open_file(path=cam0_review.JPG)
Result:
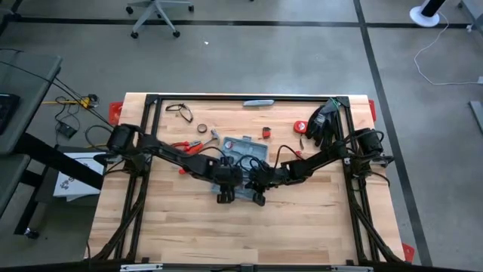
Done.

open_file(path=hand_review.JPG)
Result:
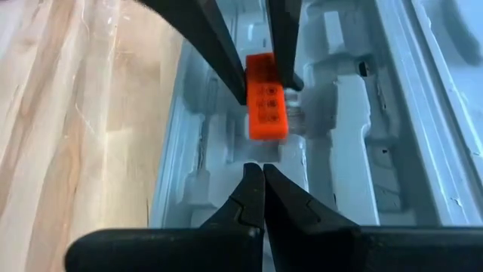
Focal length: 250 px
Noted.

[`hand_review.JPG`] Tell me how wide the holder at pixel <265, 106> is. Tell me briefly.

Best guess: 1.7 cm.

